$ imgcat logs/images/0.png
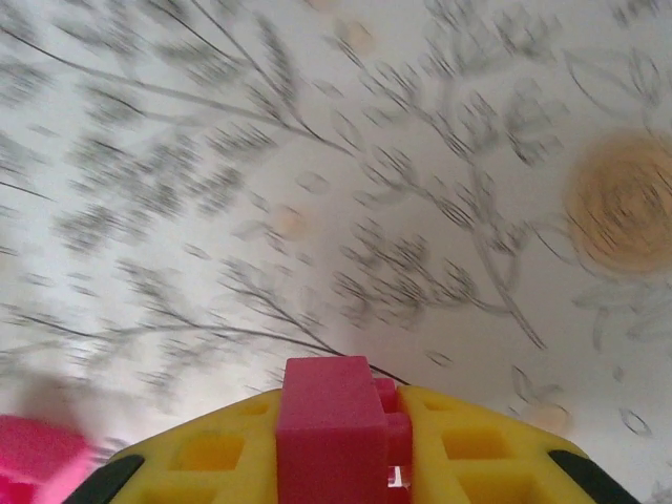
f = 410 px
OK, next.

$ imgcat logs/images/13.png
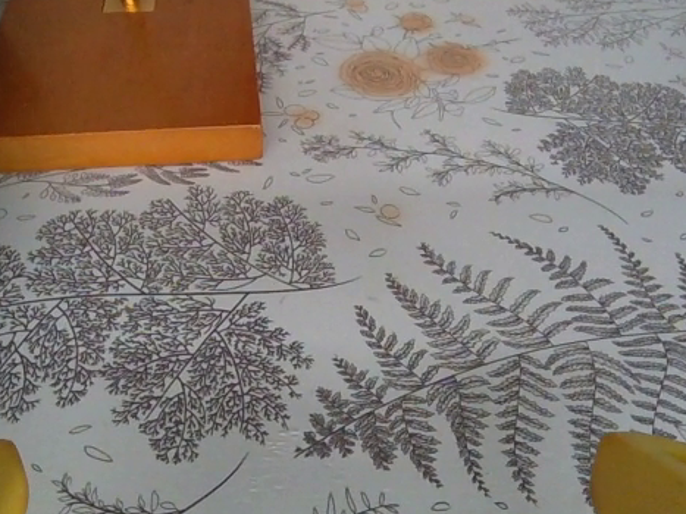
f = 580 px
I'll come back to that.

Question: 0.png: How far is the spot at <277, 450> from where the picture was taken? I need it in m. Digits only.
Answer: 0.068

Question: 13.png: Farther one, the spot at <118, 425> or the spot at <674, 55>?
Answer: spot at <674, 55>

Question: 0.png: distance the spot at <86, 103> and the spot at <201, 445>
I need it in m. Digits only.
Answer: 0.104

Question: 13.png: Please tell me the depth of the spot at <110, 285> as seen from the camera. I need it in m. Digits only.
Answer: 0.191

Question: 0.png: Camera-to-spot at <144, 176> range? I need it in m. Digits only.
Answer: 0.120

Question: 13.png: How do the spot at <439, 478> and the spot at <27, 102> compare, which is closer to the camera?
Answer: spot at <439, 478>

